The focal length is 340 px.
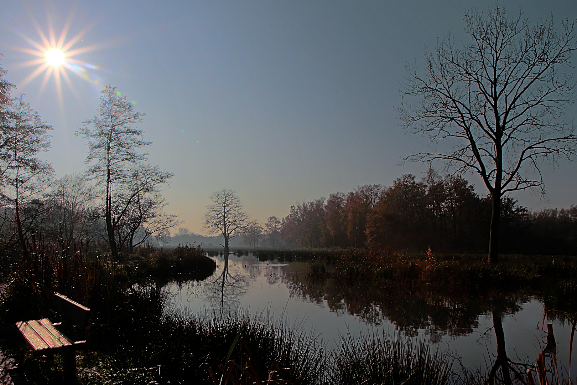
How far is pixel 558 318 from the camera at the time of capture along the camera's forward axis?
7.48m

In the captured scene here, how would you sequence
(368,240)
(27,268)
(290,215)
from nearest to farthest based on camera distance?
(27,268)
(368,240)
(290,215)

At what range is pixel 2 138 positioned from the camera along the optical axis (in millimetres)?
14625

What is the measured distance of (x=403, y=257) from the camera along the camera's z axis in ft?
51.1

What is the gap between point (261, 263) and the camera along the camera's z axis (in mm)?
29797

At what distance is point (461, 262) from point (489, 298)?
5456 millimetres

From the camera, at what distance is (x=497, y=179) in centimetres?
1545

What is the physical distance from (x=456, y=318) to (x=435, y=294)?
3.10 m

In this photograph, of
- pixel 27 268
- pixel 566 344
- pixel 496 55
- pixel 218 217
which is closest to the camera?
pixel 566 344

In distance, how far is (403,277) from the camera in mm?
13508

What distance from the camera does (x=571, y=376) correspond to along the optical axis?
13.9 feet

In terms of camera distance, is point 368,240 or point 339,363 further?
point 368,240

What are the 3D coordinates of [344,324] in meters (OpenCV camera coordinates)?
(1.18, 2.79, 7.21)

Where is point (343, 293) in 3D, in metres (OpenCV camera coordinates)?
(1.81, 3.36, 11.26)

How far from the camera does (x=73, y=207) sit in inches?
1169

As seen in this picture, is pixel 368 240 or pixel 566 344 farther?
pixel 368 240

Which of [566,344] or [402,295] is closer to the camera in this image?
[566,344]

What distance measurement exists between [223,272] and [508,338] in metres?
17.6

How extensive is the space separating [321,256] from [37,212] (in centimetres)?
2146

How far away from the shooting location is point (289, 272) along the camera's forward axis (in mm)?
19797

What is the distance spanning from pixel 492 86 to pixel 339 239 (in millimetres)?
36972

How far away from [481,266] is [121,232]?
19769mm

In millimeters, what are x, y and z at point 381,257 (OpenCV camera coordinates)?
(4401, 3043, 16000)
